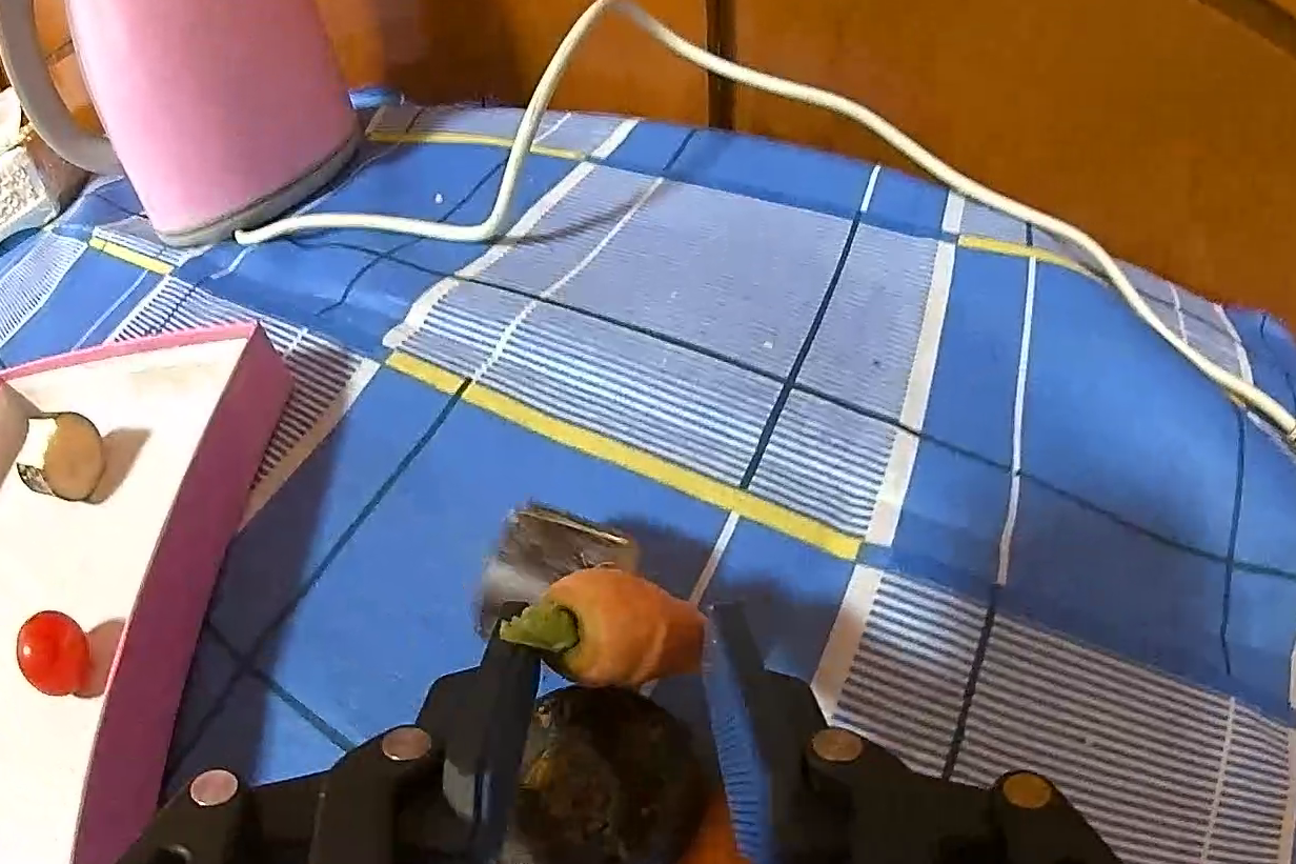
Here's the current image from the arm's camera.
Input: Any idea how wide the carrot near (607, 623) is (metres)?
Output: Approx. 0.022 metres
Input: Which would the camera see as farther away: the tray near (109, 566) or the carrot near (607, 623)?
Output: The tray
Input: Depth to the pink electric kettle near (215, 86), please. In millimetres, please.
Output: Approx. 239 millimetres
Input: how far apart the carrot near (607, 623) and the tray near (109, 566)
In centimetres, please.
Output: Approx. 17.7 centimetres
